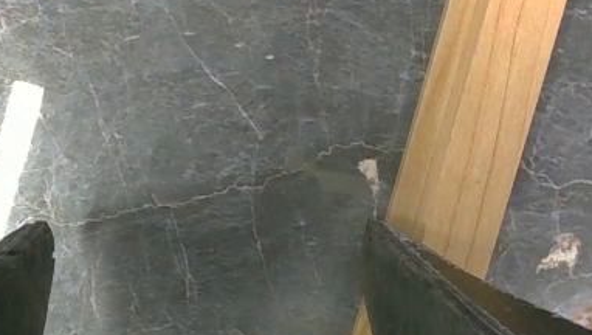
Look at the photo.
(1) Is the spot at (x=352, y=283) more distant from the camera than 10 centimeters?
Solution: Yes
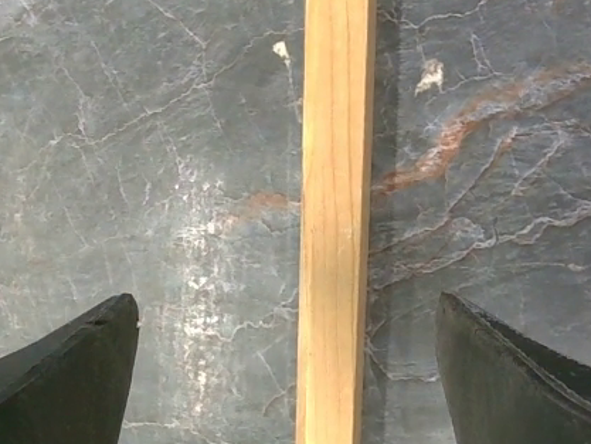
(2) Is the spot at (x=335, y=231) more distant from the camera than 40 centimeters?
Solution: No
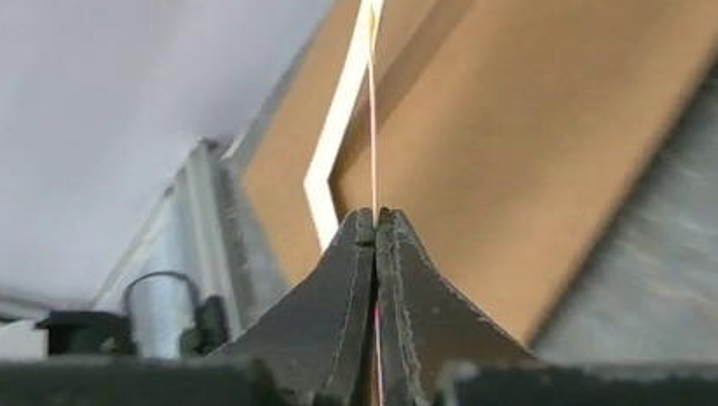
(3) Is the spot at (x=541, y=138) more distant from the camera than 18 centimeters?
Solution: Yes
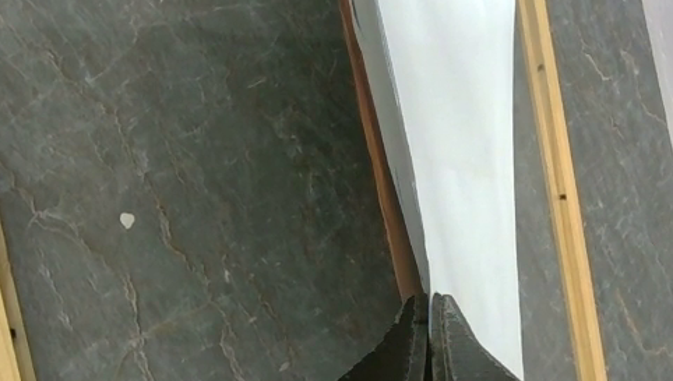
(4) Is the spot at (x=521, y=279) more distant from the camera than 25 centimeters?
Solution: Yes
